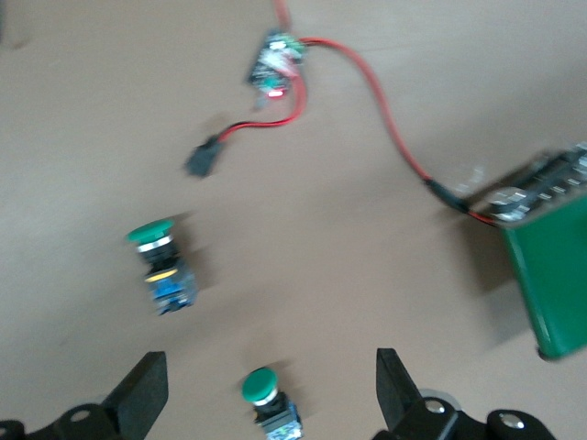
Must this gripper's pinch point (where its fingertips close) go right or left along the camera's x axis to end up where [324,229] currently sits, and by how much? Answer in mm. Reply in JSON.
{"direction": "right", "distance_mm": 38}

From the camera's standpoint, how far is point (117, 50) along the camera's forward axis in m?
0.29

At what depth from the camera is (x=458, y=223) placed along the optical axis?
372 mm

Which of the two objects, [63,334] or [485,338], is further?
[485,338]

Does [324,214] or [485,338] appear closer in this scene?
[324,214]

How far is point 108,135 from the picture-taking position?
306 mm

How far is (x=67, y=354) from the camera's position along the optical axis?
342 millimetres

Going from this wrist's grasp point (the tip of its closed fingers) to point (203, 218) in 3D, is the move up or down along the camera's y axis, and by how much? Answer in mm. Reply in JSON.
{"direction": "up", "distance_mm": 67}

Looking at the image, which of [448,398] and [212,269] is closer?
[212,269]

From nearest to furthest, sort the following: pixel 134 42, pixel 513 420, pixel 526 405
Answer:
1. pixel 513 420
2. pixel 134 42
3. pixel 526 405

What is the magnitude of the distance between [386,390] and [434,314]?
28.9cm

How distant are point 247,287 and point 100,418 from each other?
0.831ft

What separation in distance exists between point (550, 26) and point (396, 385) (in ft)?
1.29

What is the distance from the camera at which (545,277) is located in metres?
0.32

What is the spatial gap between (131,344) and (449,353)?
346 millimetres

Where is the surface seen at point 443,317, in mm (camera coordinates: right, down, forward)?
(164, 104, 395)

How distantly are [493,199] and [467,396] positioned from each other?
25.6cm

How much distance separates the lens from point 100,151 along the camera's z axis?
0.31 metres

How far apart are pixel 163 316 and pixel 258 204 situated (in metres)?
0.14

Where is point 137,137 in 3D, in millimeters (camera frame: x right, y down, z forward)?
(-139, -76, 310)

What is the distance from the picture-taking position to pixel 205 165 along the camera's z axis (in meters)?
0.31

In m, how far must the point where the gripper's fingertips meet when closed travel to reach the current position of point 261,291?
0.20

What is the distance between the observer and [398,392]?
0.12m

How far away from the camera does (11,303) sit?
0.32 metres

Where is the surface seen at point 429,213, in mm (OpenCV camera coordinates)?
(137, -11, 365)

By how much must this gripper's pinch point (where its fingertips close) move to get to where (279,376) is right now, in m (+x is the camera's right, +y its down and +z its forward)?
(-0.008, 0.102, 0.218)

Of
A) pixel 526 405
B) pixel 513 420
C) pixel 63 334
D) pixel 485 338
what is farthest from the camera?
pixel 526 405
